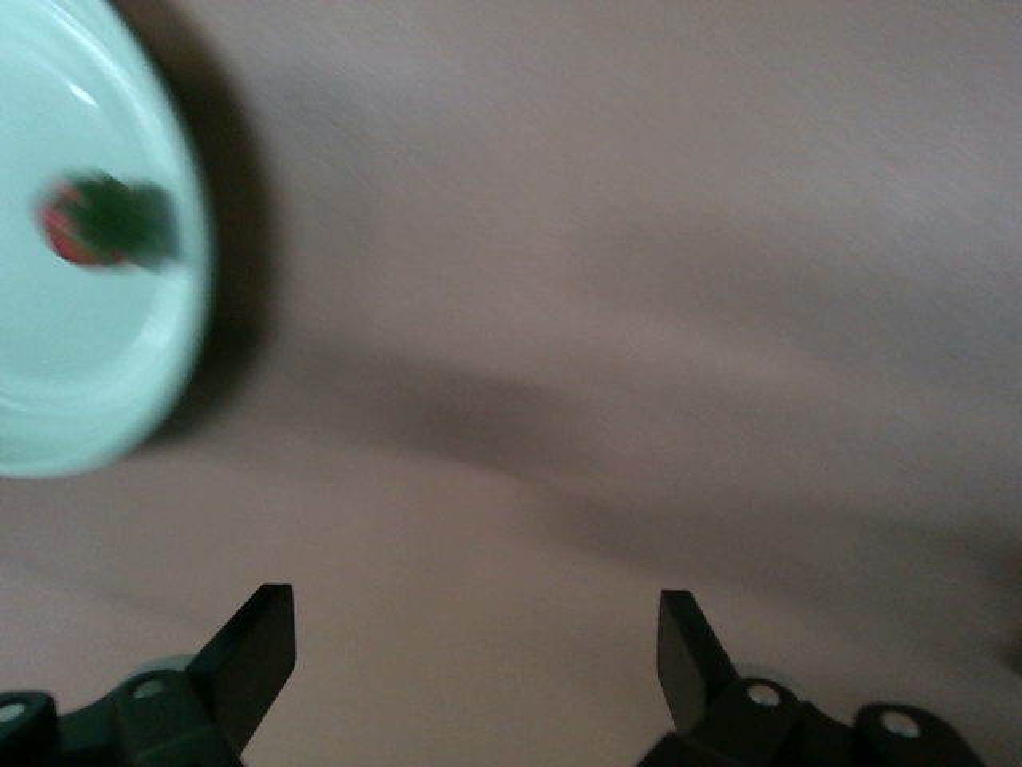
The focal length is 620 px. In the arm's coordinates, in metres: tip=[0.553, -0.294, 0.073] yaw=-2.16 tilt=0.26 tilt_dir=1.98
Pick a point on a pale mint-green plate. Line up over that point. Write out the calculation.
Pale mint-green plate: at (98, 342)
Going straight down, the gripper lands at: (517, 492)
Offset right in the picture ~ -0.161 m
Offset up in the picture ~ 0.057 m
Picture right, in the arm's axes = (cos(yaw), sin(yaw)) = (cos(-2.16), sin(-2.16)) = (-0.556, -0.831)
Picture up, in the arm's axes = (-sin(yaw), cos(yaw)) = (0.831, -0.556)
Move = offset right * picture right + offset up * picture up = -0.161 * (-0.556, -0.831) + 0.057 * (0.831, -0.556) = (0.137, 0.102) m
Goal = tip + move = (0.553, -0.294) + (0.137, 0.102) = (0.690, -0.192) m
Length of the move = sqrt(0.137**2 + 0.102**2) = 0.171 m
Lined up to begin with (within 0.02 m)? 0.171 >= 0.02, so no
